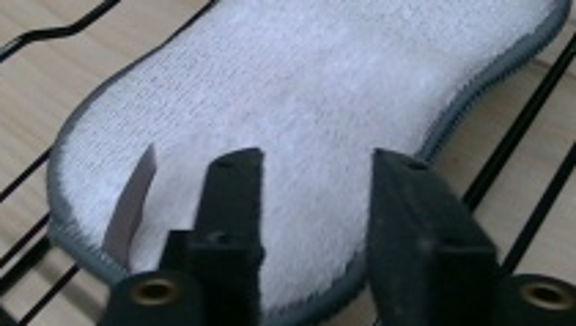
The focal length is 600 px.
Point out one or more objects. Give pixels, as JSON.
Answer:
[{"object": "black wire rack", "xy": [17, 47]}]

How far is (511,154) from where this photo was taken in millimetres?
201

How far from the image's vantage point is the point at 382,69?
0.532 feet

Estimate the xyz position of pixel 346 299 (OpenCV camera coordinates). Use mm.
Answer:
(13, 30, 130)

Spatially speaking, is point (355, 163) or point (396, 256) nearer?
point (396, 256)

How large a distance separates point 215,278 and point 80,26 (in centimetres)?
19.5

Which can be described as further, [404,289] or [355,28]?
[355,28]

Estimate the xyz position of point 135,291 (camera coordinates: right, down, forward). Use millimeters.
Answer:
(-18, 15, 68)

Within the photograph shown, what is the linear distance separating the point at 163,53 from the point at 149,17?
8.4 cm

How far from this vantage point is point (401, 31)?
0.169 m

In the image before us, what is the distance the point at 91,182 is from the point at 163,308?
92mm

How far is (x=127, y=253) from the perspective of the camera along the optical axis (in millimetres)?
140

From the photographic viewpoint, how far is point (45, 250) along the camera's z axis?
0.192 m

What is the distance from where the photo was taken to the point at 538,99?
210 mm

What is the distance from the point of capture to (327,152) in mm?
149

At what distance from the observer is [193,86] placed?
0.165 metres
